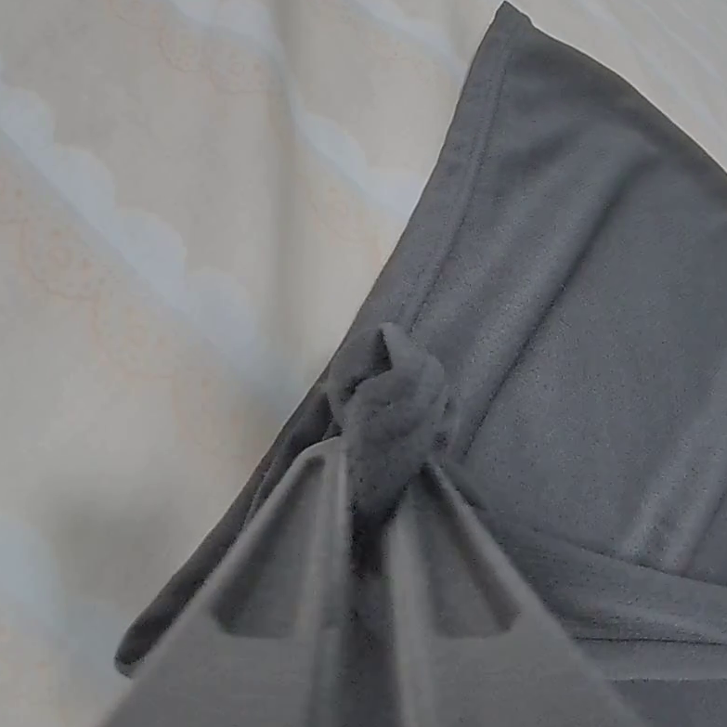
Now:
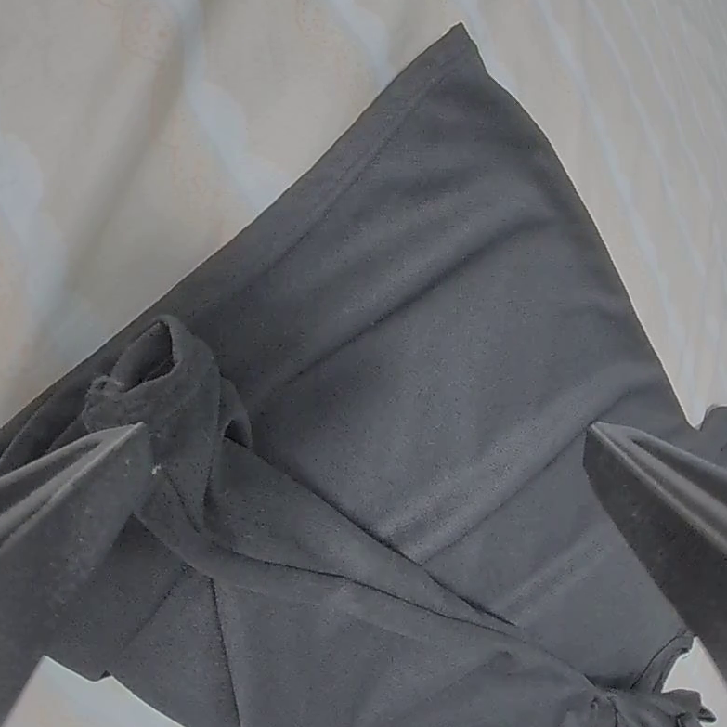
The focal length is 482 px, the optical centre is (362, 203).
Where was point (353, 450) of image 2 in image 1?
[591, 432]
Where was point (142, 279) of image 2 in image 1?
[318, 315]
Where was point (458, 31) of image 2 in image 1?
[505, 8]
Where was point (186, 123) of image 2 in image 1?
[305, 154]
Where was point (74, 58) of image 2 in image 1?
[177, 123]
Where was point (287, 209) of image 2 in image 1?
[431, 207]
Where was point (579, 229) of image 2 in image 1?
[688, 156]
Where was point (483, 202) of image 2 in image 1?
[598, 153]
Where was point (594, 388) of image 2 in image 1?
out of view
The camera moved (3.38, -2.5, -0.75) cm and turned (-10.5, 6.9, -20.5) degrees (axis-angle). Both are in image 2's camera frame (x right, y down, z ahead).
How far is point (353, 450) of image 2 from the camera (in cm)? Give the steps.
Same point in image 1: (591, 432)
Lens distortion: too large to triangulate
Estimated depth ≈ 16.4 cm
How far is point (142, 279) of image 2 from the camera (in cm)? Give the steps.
Same point in image 1: (318, 315)
Lens distortion: too large to triangulate
Estimated depth ≈ 13.9 cm
